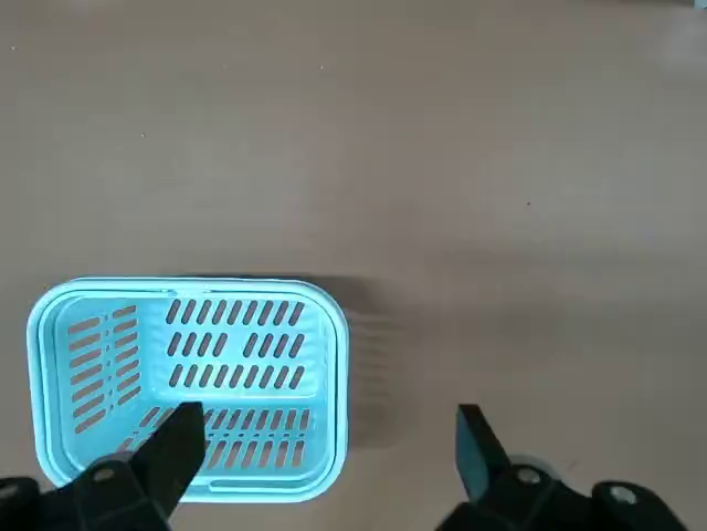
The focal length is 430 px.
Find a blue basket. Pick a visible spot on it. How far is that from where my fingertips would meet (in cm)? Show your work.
Where the fingertips would meet: pixel (332, 410), depth: about 15.6 cm
Blue basket: pixel (333, 387), depth: about 43.7 cm
Forward = object depth - fingertip depth = 43.7 - 15.6 = 28.1 cm
Right of the fingertips: about -1.5 cm
Down from the fingertips: about 6.8 cm
Straight-line distance = sqrt(forward^2 + right^2 + down^2) = sqrt(28.1^2 + (-1.5)^2 + 6.8^2) = 28.9 cm
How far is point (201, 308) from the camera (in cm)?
60.6
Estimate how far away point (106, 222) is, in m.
0.59
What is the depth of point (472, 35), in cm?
56.1
